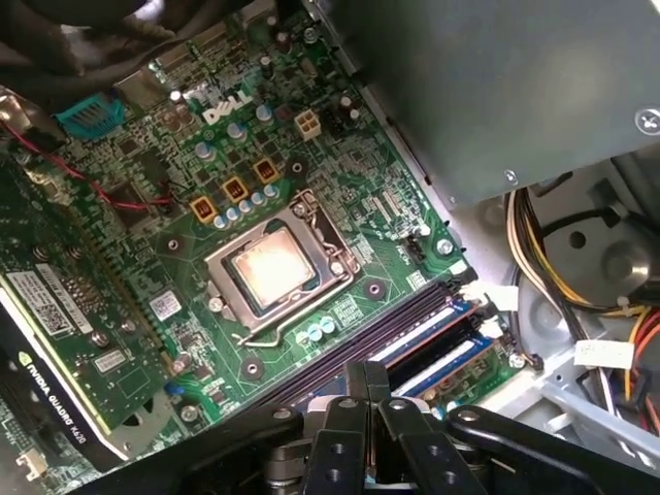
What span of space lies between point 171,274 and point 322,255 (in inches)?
3.07

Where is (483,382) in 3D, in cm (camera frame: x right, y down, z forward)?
(8.2, 7.0, 21.7)

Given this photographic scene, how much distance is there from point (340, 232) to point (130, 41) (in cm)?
12.3

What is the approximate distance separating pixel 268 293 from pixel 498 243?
0.130m

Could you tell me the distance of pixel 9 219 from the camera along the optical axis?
6.08 inches

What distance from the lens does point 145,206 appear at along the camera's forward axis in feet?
0.676

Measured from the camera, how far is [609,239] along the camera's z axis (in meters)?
0.233

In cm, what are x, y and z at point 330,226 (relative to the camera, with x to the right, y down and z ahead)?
(0.0, -1.3, 21.1)

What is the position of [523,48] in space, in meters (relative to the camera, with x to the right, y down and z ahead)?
(0.053, -0.056, 0.111)

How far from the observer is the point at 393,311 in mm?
209

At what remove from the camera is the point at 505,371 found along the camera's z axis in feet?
0.716

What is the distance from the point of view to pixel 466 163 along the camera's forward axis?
0.177 metres

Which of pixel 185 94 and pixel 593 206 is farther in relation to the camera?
pixel 593 206

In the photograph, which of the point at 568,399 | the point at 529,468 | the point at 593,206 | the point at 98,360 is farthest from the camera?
the point at 593,206

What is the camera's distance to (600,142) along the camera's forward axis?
0.106 meters

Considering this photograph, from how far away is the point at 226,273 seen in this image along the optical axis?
0.205m

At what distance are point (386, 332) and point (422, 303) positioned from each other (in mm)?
24

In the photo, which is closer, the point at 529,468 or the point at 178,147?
the point at 529,468

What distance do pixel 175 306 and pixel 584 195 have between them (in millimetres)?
234

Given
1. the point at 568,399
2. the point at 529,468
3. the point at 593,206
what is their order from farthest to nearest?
the point at 593,206 > the point at 568,399 > the point at 529,468

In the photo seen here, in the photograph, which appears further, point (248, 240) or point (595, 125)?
point (248, 240)

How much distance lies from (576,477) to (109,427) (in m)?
0.137

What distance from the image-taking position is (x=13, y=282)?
5.37 inches
